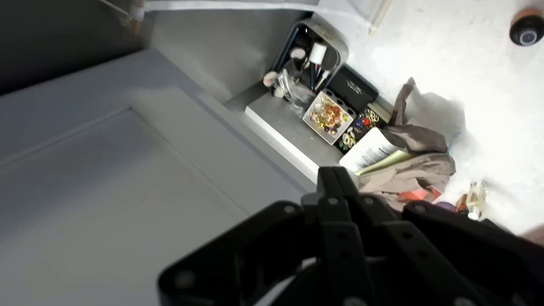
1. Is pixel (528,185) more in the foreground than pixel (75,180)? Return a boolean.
false
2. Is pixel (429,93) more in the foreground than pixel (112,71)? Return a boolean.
false
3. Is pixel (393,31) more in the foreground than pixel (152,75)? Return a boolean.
false
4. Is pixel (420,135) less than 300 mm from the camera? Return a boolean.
false
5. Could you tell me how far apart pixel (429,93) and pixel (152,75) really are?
Somewhere around 604 mm.
